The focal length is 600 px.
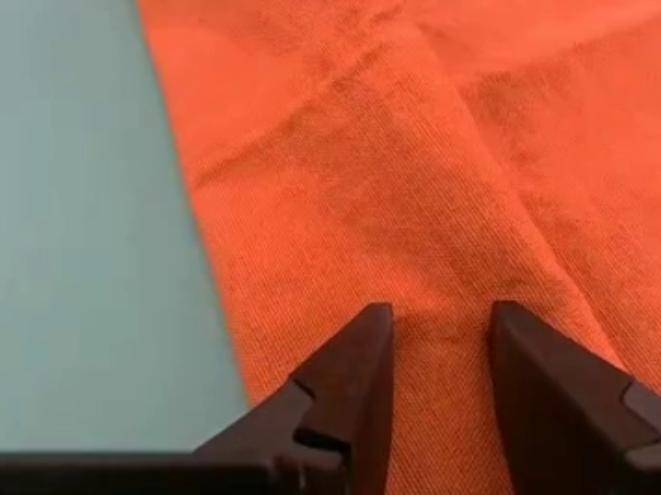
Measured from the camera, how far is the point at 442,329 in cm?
11.1

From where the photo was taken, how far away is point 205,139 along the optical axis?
0.139m

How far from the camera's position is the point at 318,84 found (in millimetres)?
137

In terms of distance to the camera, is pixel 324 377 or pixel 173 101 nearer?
pixel 324 377

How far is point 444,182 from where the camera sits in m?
0.118

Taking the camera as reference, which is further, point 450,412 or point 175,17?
point 175,17

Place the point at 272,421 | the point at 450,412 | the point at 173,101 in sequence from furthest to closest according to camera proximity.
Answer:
the point at 173,101 > the point at 450,412 > the point at 272,421

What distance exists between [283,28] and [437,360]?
8.8 cm

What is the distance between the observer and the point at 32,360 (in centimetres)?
12.1

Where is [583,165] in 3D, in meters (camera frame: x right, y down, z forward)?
(0.052, -0.017, 0.119)

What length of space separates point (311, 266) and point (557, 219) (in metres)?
0.050

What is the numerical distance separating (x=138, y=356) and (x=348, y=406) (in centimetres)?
6.7

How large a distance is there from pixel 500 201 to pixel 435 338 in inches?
1.16

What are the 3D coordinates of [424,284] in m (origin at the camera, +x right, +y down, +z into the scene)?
(0.018, 0.007, 0.115)

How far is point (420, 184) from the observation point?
120 mm

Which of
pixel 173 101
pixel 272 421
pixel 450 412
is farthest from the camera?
pixel 173 101

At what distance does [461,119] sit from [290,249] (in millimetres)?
44

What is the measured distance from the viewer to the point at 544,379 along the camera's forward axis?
0.074 m

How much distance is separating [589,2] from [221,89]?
0.089m

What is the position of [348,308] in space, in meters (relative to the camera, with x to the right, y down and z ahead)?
(0.004, 0.012, 0.116)

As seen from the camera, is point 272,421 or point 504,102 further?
point 504,102

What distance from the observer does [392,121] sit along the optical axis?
12.6 centimetres

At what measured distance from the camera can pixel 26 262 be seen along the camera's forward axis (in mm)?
130
